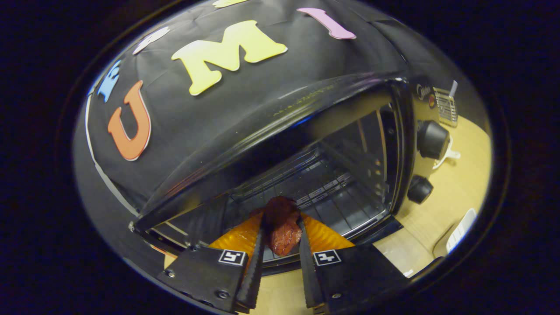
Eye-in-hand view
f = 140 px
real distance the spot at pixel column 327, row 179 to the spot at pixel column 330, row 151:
6.8 cm.
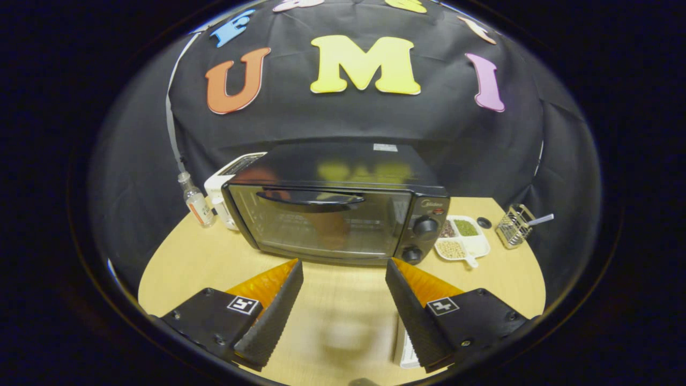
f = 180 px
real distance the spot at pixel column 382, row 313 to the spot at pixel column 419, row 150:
53.1 cm.
